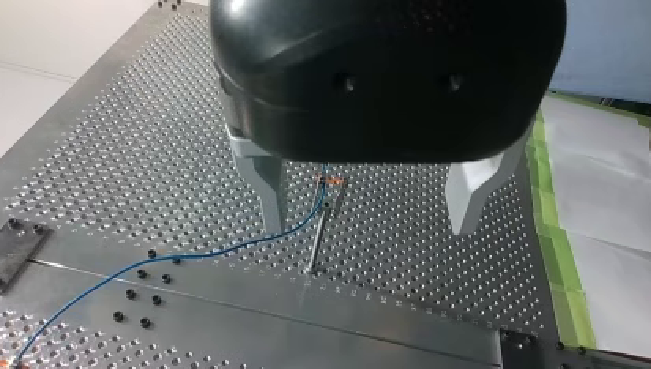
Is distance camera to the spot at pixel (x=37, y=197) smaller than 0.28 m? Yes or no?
no
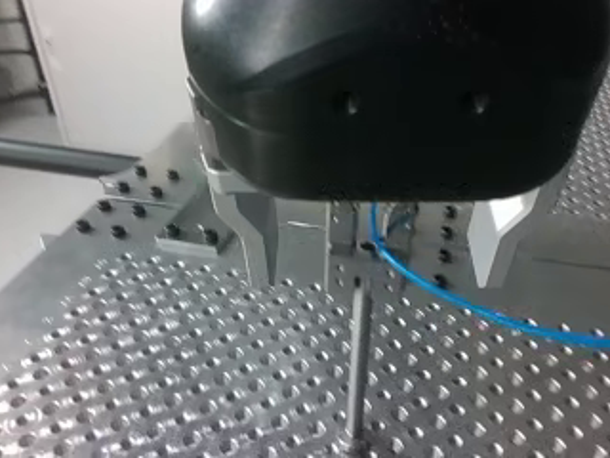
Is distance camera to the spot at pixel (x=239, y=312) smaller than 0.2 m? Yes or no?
no
